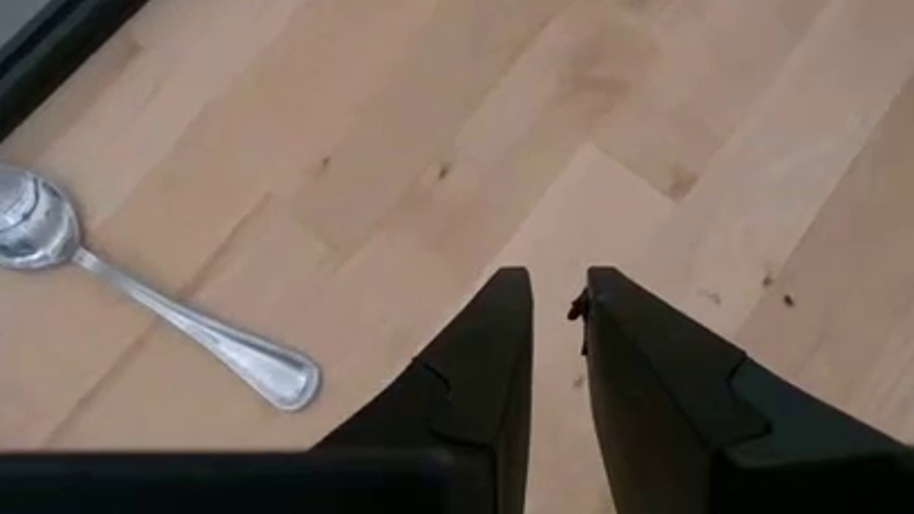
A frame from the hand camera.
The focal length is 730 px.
Q1. To separate the slim silver handle from the gripper, is it good advice to move the slim silver handle toward the camera image's right?
a. yes b. no
A1. b

Q2. Which sideways direction, left or right, would bring the gripper nearer to the slim silver handle as the camera sees it?
a. right b. left
A2. b

